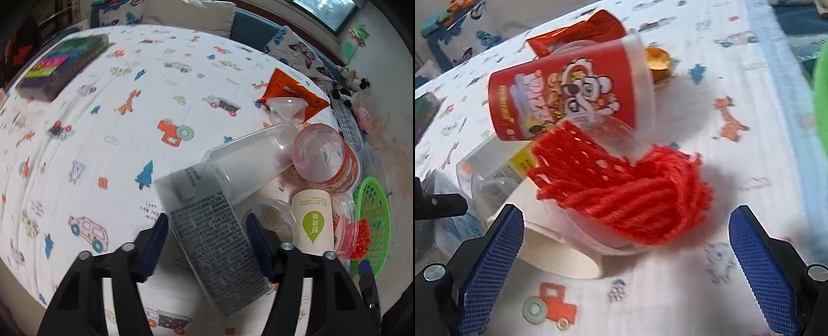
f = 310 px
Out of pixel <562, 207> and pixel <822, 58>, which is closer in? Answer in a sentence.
Of pixel <562, 207> and pixel <822, 58>, the camera is closer to pixel <562, 207>.
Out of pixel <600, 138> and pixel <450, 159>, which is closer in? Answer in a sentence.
Of pixel <600, 138> and pixel <450, 159>, the camera is closer to pixel <600, 138>.
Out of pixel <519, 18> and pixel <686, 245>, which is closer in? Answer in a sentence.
Of pixel <519, 18> and pixel <686, 245>, the camera is closer to pixel <686, 245>.
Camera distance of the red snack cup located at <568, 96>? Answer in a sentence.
The depth at the red snack cup located at <568, 96> is 20.3 cm.
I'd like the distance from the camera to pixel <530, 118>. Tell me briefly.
From the lens, pixel <530, 118> is about 20.8 cm away.
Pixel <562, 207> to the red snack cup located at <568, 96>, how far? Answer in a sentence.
The estimated distance from the red snack cup located at <568, 96> to pixel <562, 207> is 9.0 cm.
